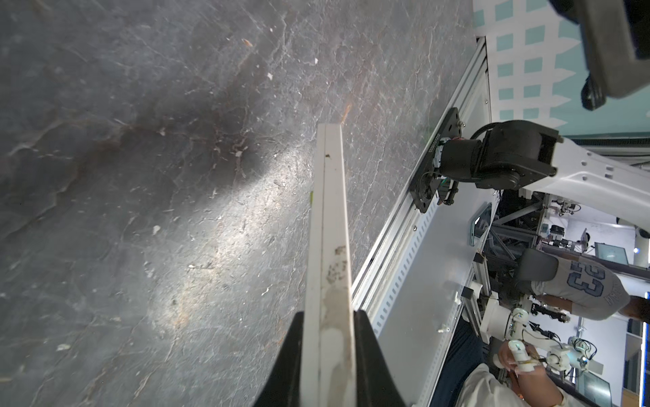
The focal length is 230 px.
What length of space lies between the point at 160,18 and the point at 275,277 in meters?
0.20

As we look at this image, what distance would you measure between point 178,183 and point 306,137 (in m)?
0.11

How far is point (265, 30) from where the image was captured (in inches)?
6.93

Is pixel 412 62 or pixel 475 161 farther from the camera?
pixel 475 161

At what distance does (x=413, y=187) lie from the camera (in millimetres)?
372

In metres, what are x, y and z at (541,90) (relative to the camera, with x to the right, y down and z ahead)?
(0.496, -0.230, 0.528)

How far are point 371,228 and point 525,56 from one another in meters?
0.53

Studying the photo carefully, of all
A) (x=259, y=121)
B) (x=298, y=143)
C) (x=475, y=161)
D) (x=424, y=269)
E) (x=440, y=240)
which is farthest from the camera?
(x=440, y=240)

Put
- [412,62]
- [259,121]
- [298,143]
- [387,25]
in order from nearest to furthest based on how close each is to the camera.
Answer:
[259,121] < [298,143] < [387,25] < [412,62]

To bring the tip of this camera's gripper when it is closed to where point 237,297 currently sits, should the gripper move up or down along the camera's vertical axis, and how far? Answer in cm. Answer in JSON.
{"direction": "down", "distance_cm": 2.9}

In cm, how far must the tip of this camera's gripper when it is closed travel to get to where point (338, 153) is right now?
7.7

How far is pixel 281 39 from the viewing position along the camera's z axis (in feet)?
0.61

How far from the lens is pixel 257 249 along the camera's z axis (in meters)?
0.20

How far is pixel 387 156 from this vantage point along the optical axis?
0.32 metres

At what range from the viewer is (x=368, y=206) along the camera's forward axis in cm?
30.2

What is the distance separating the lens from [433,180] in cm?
40.6

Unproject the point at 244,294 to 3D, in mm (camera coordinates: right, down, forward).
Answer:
(-73, 79, 196)

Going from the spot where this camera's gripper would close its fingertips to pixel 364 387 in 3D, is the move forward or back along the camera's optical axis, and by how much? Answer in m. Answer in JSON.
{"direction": "back", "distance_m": 0.033}

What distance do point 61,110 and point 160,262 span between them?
0.09 meters

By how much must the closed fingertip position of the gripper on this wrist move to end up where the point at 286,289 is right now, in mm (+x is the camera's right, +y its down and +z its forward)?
(-41, 36, 133)

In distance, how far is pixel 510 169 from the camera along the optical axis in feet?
1.05

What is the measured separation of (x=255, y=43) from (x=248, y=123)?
5.6 centimetres

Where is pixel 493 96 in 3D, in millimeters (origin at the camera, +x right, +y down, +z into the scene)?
(430, -245, 594)

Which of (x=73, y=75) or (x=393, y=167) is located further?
(x=393, y=167)

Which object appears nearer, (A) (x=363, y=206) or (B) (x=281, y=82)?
(B) (x=281, y=82)

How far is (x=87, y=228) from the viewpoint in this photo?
125 mm

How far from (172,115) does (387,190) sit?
0.26m
